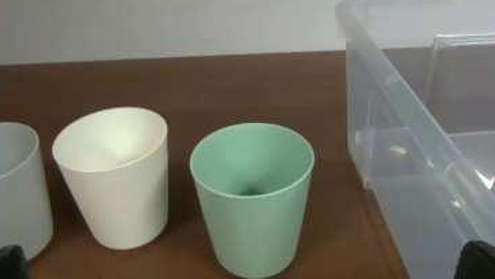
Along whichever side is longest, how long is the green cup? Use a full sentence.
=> The length of the green cup is about 100 mm.
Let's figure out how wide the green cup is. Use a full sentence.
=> A grasp on the green cup requires a jaw opening of about 66 mm.
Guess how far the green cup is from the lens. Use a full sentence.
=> The green cup appears at a camera distance of 320 mm.
